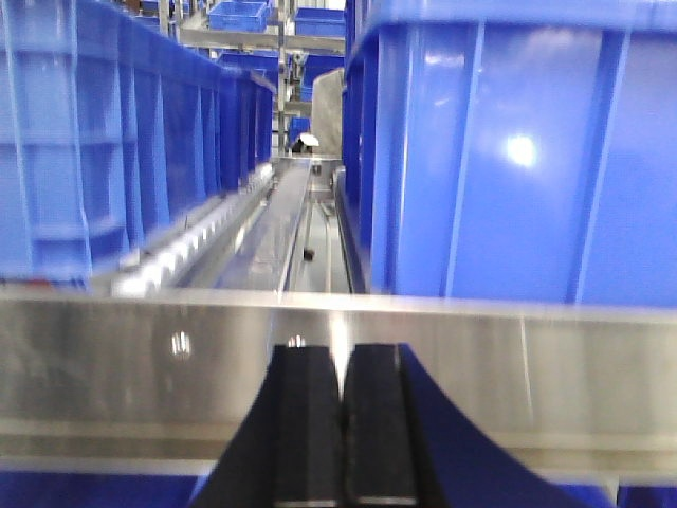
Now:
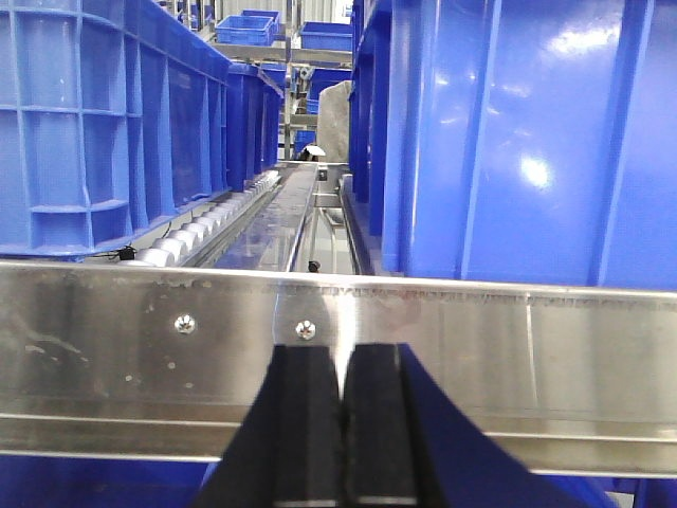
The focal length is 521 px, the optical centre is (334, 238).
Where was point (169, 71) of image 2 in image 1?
[163, 87]
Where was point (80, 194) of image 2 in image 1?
[78, 218]
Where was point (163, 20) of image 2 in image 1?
[156, 41]
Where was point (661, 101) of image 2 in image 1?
[640, 118]
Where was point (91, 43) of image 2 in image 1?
[87, 74]
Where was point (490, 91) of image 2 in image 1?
[473, 113]
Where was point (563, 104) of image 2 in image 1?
[544, 124]
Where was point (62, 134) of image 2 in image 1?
[60, 165]
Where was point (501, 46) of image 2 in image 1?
[484, 70]
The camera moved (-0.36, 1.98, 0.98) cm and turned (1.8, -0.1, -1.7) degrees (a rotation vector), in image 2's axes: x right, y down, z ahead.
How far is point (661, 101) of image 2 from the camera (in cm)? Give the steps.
Same point in image 1: (640, 118)
Lens distortion: small
With the camera's turn undone = (640, 118) rotated by (-1.8, 0.1, 1.7) degrees = (642, 144)
Parallax in y = 144 - 101 = 43 px
Pixels from centre = 144 - 238 = -94 px
Depth = (focal length * move down - pixels from centre * move ahead) / parallax = (521 * 1.98 - (-94) * 0.98) / 43 = (1031.58 - (-92.12)) / 43 = 1123.7 / 43 = 26.1 cm
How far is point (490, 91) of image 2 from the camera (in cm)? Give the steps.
Same point in image 1: (473, 113)
Lens distortion: small
With the camera's turn undone = (473, 113) rotated by (-1.8, 0.1, 1.7) degrees = (476, 134)
Parallax in y = 134 - 91 = 43 px
Pixels from centre = 134 - 238 = -104 px
Depth = (focal length * move down - pixels from centre * move ahead) / parallax = (521 * 1.98 - (-104) * 0.98) / 43 = (1031.58 - (-101.92)) / 43 = 1133.5 / 43 = 26.4 cm
